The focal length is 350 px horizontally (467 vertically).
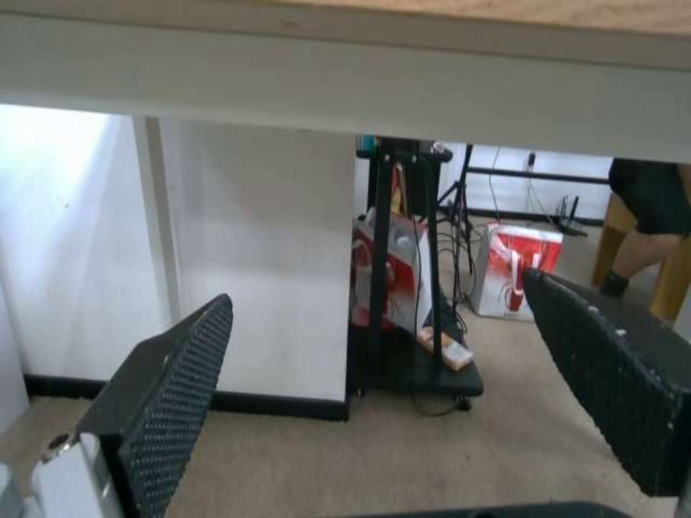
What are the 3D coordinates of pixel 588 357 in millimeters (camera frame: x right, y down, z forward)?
(62, 18, 89)

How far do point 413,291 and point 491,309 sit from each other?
64.6 centimetres

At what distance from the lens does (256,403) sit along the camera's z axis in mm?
1011

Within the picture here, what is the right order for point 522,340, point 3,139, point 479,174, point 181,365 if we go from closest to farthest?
point 181,365, point 3,139, point 522,340, point 479,174

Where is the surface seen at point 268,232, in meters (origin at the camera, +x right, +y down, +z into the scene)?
(-0.192, -0.060, 0.875)

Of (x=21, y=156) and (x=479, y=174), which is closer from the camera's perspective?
(x=21, y=156)

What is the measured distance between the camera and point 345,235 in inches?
34.58

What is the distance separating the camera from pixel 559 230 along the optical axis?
9.215 feet

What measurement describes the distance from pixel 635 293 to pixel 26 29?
245.8 cm

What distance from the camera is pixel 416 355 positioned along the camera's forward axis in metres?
1.16

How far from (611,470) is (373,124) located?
3.672 ft

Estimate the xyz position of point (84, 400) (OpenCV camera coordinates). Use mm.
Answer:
(-759, 296, 1006)

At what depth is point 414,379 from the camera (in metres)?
1.07

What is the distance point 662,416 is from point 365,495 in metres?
0.87

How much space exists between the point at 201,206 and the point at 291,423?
1.669 ft

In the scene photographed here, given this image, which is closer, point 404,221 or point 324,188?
point 324,188

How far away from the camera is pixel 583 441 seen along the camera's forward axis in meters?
1.03

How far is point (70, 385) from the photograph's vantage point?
100.8 cm

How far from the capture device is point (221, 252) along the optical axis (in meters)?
0.89

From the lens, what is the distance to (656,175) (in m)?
1.52

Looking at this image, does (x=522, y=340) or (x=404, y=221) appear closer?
(x=404, y=221)

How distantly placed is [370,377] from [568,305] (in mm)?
1000

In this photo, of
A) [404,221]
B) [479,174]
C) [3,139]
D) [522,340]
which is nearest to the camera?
[3,139]
